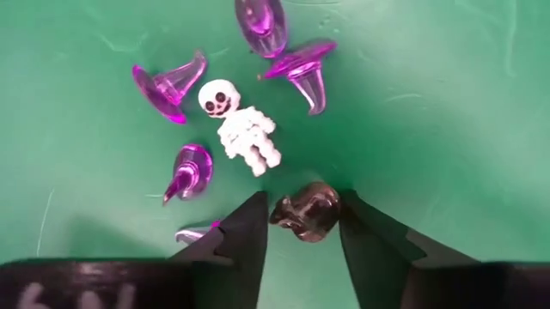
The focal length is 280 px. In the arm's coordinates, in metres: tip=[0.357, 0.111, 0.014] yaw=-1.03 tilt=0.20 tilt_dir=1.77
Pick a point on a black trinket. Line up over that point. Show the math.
Black trinket: pixel (307, 210)
Spot straight below the gripper: (305, 203)
Offset right in the picture ≈ 0.001 m
Offset up in the picture ≈ 0.004 m
Picture right, in the arm's axes = (cos(yaw), sin(yaw)) = (cos(-1.03), sin(-1.03)) = (0.515, -0.857)
Picture up, in the arm's axes = (-sin(yaw), cos(yaw)) = (0.857, 0.515)
Move = offset right * picture right + offset up * picture up = 0.001 * (0.515, -0.857) + 0.004 * (0.857, 0.515) = (0.004, 0.001) m
Target = tip + move = (0.357, 0.111) + (0.004, 0.001) = (0.361, 0.112) m
Distance to move = sqrt(0.004^2 + 0.001^2) = 0.004 m
Lined up already (within 0.02 m)? 0.004 < 0.02, so yes
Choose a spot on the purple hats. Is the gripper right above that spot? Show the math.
Purple hats: pixel (296, 69)
Spot straight below the gripper: (305, 203)
Offset right in the picture ≈ -0.004 m
Offset up in the picture ≈ 0.050 m
Picture right, in the arm's axes = (cos(yaw), sin(yaw)) = (cos(-1.03), sin(-1.03)) = (0.515, -0.857)
Picture up, in the arm's axes = (-sin(yaw), cos(yaw)) = (0.857, 0.515)
Move = offset right * picture right + offset up * picture up = -0.004 * (0.515, -0.857) + 0.050 * (0.857, 0.515) = (0.041, 0.029) m
Target = tip + move = (0.357, 0.111) + (0.041, 0.029) = (0.398, 0.140) m
Distance to move = sqrt(0.041^2 + 0.029^2) = 0.050 m
Lined up (within 0.02 m)? 0.050 >= 0.02, so no
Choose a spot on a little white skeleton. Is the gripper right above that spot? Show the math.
Little white skeleton: pixel (241, 129)
Spot straight below the gripper: (305, 203)
Offset right in the picture ≈ -0.022 m
Offset up in the picture ≈ 0.031 m
Picture right, in the arm's axes = (cos(yaw), sin(yaw)) = (cos(-1.03), sin(-1.03)) = (0.515, -0.857)
Picture up, in the arm's axes = (-sin(yaw), cos(yaw)) = (0.857, 0.515)
Move = offset right * picture right + offset up * picture up = -0.022 * (0.515, -0.857) + 0.031 * (0.857, 0.515) = (0.015, 0.035) m
Target = tip + move = (0.357, 0.111) + (0.015, 0.035) = (0.372, 0.146) m
Distance to move = sqrt(0.015^2 + 0.035^2) = 0.038 m
Lined up (within 0.02 m)? 0.038 >= 0.02, so no
